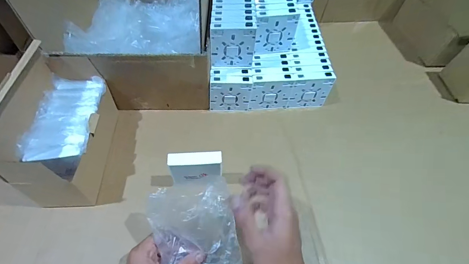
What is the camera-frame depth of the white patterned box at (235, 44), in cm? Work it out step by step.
Opposite edges: (210, 43), (254, 43)
Physical span parallel to the image plane ≈ 8.8 cm
Span in the image = 254 - 210 = 44 px
Focal length ≈ 250 px
Distance = focal length · physical span / span in the image = 250 · 8.8 / 44 = 50.0 cm
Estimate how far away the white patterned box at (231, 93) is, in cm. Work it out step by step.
Opposite edges: (209, 92), (251, 92)
Physical span parallel to the image plane ≈ 8.9 cm
Span in the image = 251 - 209 = 42 px
Distance = focal length · physical span / span in the image = 250 · 8.9 / 42 = 53.0 cm
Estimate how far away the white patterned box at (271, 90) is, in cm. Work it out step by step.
Opposite edges: (251, 92), (293, 92)
Physical span parallel to the image plane ≈ 9.2 cm
Span in the image = 293 - 251 = 42 px
Distance = focal length · physical span / span in the image = 250 · 9.2 / 42 = 54.8 cm
